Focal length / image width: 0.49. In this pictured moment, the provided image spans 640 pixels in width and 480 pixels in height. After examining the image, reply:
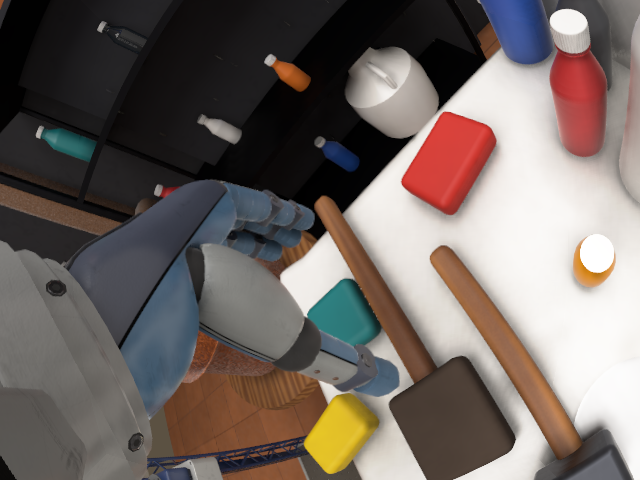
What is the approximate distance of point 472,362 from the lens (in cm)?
22.5

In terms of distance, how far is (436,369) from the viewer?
223mm

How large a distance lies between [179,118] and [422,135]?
2.990 feet

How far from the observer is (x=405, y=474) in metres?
0.228

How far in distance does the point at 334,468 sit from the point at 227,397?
6.159 feet

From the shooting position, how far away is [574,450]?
0.430ft

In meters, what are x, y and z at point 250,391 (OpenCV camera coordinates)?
(-0.219, 0.477, 0.902)

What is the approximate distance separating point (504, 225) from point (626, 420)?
0.632ft

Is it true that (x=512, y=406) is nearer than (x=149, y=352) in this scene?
No

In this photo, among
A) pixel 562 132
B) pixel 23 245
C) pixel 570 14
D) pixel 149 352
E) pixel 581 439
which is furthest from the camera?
pixel 23 245

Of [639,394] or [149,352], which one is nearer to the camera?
[149,352]

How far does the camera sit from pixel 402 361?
250 millimetres

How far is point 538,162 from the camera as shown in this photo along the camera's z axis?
0.733 ft

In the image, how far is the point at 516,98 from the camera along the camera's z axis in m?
0.246

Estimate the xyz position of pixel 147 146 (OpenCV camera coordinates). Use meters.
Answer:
(-0.675, -0.366, 1.075)

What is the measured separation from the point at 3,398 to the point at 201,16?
104.6 cm

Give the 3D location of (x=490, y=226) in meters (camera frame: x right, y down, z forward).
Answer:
(0.147, -0.012, 0.245)

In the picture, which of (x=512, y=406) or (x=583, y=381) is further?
(x=512, y=406)

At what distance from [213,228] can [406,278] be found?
0.759ft

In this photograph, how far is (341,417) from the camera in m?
0.261

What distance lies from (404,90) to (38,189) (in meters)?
1.088

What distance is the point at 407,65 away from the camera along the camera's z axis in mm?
829

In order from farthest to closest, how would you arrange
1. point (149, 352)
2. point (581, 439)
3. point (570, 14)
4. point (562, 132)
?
point (562, 132) > point (581, 439) > point (570, 14) > point (149, 352)
